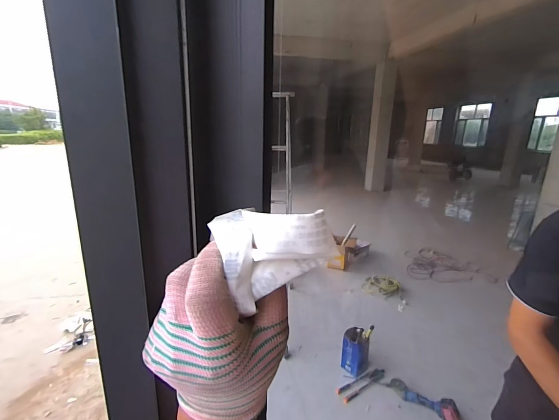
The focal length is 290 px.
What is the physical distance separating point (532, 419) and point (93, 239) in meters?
1.422

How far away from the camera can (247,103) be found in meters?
0.255

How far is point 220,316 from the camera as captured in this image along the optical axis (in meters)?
0.174

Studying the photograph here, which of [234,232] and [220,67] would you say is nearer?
[234,232]

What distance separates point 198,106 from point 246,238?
14.0 centimetres

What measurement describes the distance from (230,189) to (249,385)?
0.521 ft

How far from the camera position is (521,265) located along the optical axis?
0.842 metres

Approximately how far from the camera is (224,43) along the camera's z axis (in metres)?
0.246

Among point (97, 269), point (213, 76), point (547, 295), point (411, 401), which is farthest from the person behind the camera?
point (411, 401)

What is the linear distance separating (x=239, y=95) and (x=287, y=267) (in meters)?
0.156

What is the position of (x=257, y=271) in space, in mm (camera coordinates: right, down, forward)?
(-14, 40, 191)

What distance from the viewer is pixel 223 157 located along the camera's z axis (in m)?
0.269

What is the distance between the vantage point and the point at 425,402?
1.863 meters

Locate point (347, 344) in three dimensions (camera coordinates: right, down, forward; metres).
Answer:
(0.487, 0.970, 2.123)

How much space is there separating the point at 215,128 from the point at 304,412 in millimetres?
2079

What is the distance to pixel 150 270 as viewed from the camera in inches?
8.90

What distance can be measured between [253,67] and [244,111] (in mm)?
36

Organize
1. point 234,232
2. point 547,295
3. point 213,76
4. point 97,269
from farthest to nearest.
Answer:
1. point 547,295
2. point 213,76
3. point 97,269
4. point 234,232

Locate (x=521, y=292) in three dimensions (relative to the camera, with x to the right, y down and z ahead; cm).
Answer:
(69.6, 23.8, 84.8)

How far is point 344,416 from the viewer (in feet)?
5.965

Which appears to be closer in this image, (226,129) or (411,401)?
(226,129)

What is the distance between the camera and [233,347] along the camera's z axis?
182mm
